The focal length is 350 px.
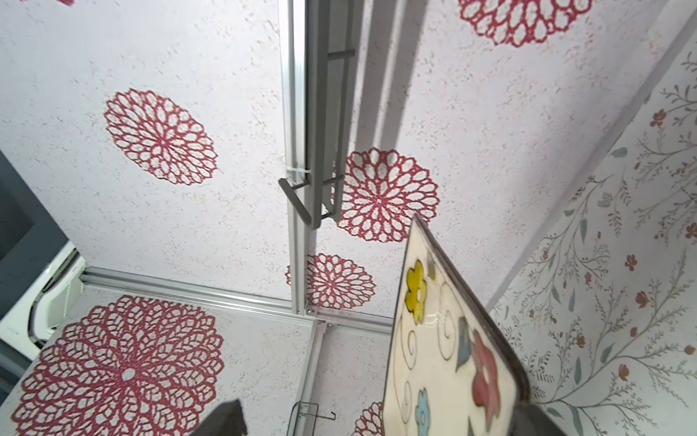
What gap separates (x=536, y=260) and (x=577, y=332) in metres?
0.152

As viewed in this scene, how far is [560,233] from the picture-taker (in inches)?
19.73

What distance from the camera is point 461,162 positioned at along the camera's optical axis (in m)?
0.539

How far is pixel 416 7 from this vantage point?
407mm

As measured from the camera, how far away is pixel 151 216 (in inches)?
29.11

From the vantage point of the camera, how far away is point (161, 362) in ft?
2.659

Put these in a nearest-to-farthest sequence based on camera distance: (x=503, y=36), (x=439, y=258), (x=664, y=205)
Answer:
(x=439, y=258) → (x=664, y=205) → (x=503, y=36)

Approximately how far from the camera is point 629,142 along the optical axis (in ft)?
1.268

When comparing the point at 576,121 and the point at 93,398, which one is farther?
the point at 93,398

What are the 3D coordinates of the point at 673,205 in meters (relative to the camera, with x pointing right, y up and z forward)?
(0.317, 0.011, 0.315)

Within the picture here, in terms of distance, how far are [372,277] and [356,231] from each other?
0.465ft

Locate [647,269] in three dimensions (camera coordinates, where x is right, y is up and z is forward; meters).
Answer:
(0.307, -0.049, 0.332)

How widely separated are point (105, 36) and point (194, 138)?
157mm

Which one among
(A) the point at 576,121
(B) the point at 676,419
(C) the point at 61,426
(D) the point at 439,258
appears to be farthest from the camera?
(C) the point at 61,426

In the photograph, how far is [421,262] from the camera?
263mm

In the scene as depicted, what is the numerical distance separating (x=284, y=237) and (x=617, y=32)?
1.978 feet

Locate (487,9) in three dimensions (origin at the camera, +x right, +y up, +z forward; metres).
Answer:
(0.162, 0.224, 0.395)

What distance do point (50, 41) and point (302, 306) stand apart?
608mm

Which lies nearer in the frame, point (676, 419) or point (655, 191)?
point (676, 419)

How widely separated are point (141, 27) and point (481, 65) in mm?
433

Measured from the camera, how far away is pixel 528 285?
56.8 cm

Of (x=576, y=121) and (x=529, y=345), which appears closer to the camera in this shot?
(x=576, y=121)

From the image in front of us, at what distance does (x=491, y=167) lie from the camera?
53.6 cm
